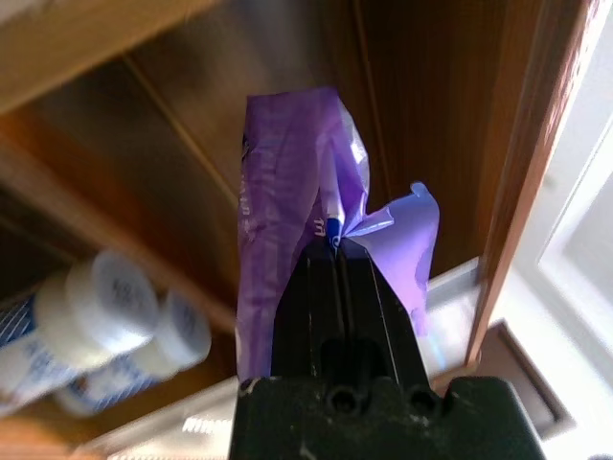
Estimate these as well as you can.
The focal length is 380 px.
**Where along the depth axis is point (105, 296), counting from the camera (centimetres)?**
Roughly 19.4 cm.

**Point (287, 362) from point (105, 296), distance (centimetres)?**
Roughly 16.3 cm.

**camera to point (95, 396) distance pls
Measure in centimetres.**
Roughly 23.6 cm.

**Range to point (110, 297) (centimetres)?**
Roughly 19.7 cm.

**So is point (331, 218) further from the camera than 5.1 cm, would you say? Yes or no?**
Yes.

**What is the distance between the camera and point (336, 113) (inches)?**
Roughly 4.5 in.

